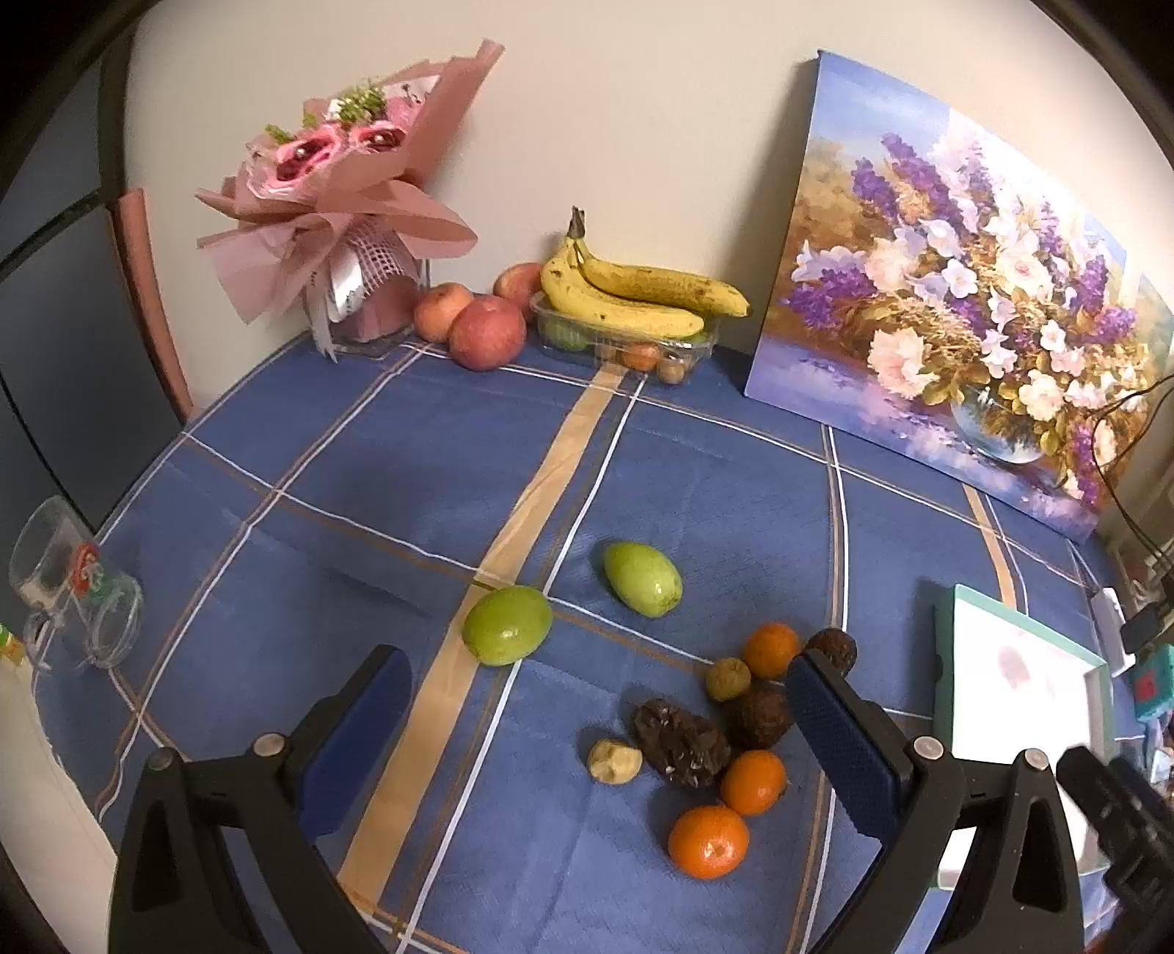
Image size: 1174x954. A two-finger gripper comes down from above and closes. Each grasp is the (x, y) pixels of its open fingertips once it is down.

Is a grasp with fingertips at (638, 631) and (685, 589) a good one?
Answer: Yes

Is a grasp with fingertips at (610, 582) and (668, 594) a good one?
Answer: No

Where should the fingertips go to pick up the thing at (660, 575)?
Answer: [[589, 577], [688, 598]]

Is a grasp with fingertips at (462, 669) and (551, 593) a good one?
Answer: Yes

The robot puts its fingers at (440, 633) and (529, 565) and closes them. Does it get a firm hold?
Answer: No

